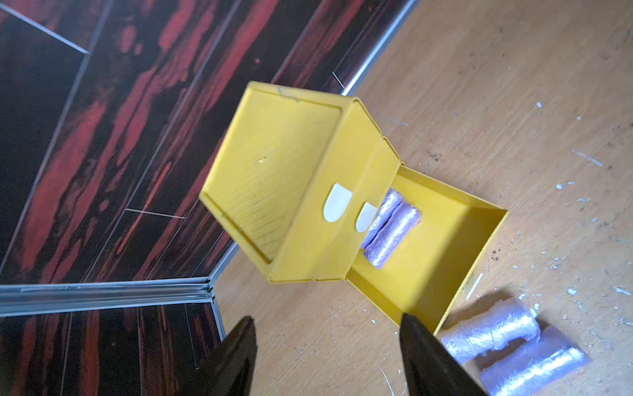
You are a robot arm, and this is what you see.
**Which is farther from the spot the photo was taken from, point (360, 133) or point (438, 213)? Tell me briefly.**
Point (438, 213) is further away.

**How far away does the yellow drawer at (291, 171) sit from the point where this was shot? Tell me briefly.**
I'd say 23 centimetres.

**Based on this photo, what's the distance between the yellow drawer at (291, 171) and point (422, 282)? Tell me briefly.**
About 26 centimetres.

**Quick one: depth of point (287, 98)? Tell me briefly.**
Approximately 25 centimetres.

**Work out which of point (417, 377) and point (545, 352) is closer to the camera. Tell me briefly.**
point (417, 377)

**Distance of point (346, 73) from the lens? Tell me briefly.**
51 centimetres, roughly.

